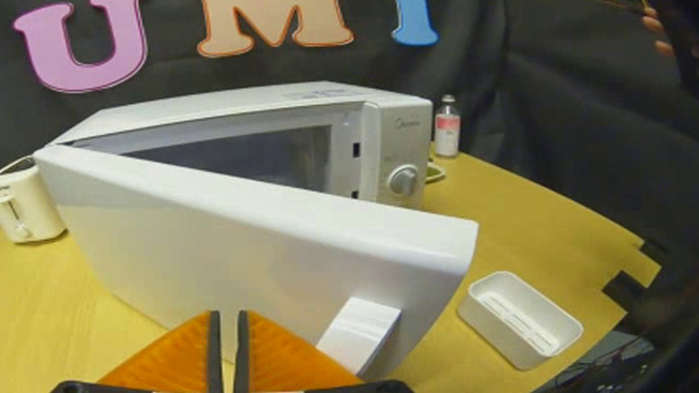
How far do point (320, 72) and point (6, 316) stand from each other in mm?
806

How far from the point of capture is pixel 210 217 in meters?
0.152

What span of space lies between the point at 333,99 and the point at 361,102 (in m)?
0.031

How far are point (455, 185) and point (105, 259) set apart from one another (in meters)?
0.651

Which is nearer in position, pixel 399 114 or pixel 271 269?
pixel 271 269

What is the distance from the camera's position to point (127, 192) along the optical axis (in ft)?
0.547

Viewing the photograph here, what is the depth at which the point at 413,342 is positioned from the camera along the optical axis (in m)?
0.153

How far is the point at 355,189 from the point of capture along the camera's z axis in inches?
16.83

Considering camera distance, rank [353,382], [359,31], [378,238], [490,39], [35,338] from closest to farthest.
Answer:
[353,382] < [378,238] < [35,338] < [359,31] < [490,39]

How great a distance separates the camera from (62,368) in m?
0.214

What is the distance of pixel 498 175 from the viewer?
2.539ft

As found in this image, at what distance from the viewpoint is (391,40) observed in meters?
0.794

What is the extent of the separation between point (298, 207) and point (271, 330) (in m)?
0.061

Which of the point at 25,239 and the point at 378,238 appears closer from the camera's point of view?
the point at 378,238

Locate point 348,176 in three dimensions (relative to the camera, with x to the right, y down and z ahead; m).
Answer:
(-0.001, -0.028, 0.418)

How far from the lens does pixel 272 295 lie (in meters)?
0.170

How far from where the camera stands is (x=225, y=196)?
15.2cm

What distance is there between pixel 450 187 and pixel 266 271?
59.9 cm

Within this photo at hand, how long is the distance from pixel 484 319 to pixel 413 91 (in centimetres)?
73.9

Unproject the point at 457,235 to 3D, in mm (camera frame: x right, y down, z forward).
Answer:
(46, 18, 138)

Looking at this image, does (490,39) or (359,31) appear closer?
(359,31)

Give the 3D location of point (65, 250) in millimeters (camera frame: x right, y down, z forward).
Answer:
(-449, 107, 405)

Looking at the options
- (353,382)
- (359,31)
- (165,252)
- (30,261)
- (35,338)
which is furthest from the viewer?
(359,31)
